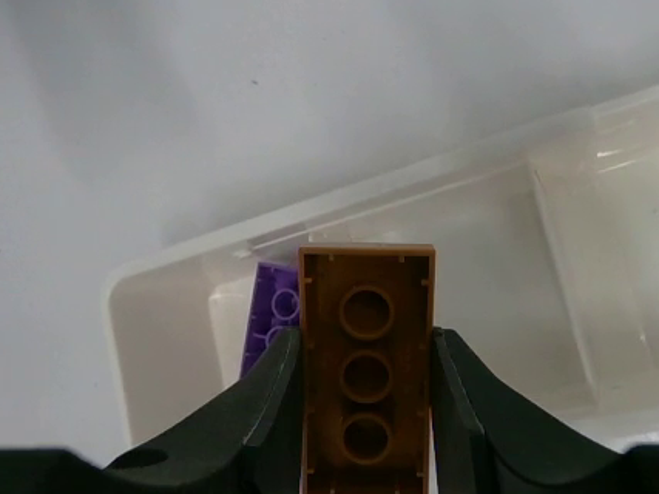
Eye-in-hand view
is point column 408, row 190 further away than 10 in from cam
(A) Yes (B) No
(B)

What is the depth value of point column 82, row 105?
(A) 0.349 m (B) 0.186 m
(A)

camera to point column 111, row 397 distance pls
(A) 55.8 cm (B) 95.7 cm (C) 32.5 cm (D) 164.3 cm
(C)

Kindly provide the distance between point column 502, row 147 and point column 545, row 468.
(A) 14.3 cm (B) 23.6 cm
(A)

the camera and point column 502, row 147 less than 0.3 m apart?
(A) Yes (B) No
(A)

